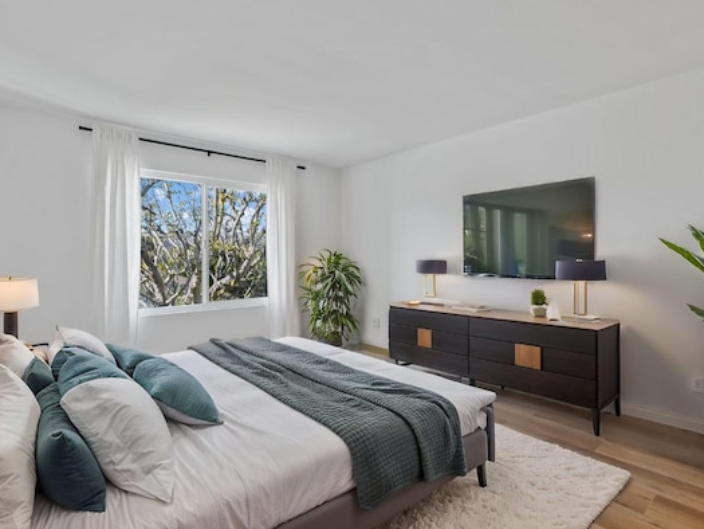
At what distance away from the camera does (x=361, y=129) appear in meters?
4.25

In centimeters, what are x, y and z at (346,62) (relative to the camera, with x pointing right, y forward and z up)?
(-3, 280, 139)

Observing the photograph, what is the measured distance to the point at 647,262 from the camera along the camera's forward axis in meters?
3.04

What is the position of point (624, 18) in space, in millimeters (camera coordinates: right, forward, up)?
(1553, 2201, 1401)

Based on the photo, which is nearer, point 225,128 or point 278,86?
point 278,86

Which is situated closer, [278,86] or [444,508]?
[444,508]

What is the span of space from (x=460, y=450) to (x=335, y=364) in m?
0.97

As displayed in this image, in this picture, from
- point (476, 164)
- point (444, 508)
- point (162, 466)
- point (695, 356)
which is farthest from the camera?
point (476, 164)

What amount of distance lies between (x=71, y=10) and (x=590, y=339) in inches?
150

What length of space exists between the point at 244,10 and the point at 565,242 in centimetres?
299

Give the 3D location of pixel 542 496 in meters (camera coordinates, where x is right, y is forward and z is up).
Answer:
(1.02, 2.12, -1.24)

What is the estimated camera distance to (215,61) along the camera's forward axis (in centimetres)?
284

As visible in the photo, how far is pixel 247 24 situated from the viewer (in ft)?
7.85

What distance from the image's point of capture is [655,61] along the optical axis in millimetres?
2670

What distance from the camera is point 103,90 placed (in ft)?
11.1

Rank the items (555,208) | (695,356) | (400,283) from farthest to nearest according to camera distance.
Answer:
(400,283) → (555,208) → (695,356)

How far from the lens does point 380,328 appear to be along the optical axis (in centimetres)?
550

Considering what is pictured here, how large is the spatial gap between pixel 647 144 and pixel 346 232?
12.6 ft

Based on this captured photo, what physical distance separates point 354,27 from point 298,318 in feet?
12.4

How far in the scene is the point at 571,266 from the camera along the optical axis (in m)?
3.10

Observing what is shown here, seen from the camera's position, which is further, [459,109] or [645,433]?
[459,109]

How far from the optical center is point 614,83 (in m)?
3.03

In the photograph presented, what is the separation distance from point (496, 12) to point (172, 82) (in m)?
2.38
